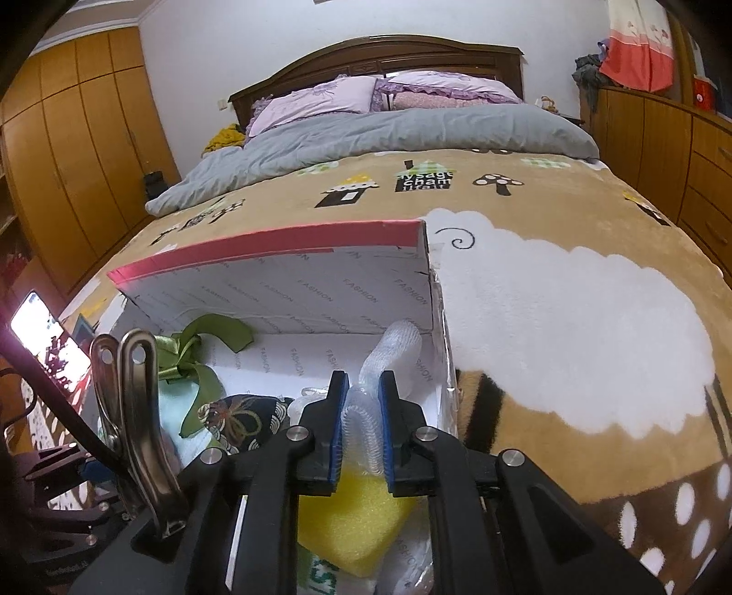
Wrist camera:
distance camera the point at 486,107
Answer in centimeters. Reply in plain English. Seen from the camera, the point at 486,107 lies at a depth of 61.8 centimeters.
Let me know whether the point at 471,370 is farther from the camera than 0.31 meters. No.
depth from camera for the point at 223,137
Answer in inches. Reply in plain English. The camera sees the point at 223,137 at a depth of 62.9 inches.
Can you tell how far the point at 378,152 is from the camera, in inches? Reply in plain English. The point at 378,152 sits 26.9 inches from the camera.
